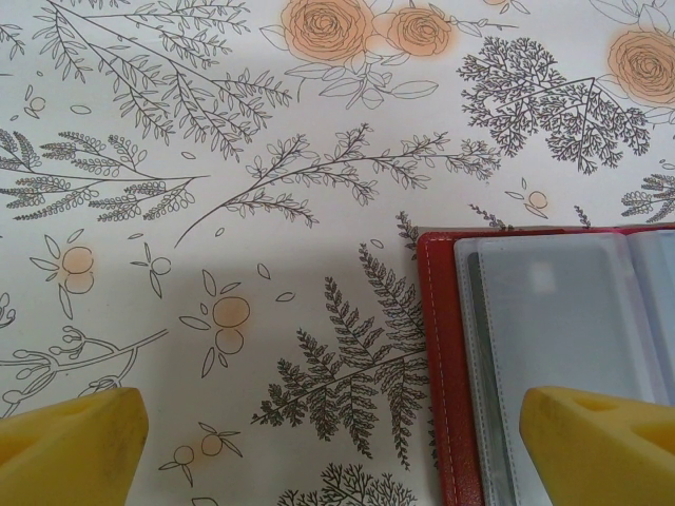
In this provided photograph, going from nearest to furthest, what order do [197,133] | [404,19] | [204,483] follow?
[204,483] < [197,133] < [404,19]

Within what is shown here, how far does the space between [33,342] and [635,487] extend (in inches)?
6.61

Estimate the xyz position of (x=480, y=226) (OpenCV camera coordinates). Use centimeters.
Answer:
(5.4, -1.1, 15.9)

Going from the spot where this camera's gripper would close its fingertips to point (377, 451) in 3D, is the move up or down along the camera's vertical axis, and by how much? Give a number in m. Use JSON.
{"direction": "down", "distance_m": 0.031}

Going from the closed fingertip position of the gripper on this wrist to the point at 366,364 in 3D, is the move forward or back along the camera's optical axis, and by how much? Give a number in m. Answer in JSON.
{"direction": "forward", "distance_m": 0.049}

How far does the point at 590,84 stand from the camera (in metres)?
0.179

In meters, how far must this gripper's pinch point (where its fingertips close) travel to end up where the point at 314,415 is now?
0.049

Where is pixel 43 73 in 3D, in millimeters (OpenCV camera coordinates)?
(-120, -73, 163)

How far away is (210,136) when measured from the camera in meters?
0.161

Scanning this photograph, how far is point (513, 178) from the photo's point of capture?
0.165m

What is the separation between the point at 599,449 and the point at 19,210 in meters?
0.188

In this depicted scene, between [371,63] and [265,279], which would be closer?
[265,279]

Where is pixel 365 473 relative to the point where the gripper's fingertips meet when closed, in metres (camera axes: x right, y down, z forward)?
(0.006, 0.038, 0.040)

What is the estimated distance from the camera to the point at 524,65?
18.0 cm

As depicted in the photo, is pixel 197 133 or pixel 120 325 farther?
pixel 197 133

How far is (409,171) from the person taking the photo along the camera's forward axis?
0.534 ft

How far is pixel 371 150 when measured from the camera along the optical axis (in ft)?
0.538

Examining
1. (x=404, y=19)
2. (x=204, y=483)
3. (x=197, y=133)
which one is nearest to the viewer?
(x=204, y=483)

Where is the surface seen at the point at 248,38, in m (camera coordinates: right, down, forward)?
(-0.040, -0.092, 0.174)

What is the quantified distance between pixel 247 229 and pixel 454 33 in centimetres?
12.7

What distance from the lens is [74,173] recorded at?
15.3 cm

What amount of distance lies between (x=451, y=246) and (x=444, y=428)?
62 millimetres

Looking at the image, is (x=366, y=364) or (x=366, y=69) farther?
(x=366, y=69)

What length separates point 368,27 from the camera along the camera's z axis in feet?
0.589

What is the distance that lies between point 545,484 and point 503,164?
0.118 metres

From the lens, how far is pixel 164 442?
5.20 inches

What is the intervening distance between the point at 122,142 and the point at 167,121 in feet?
0.061
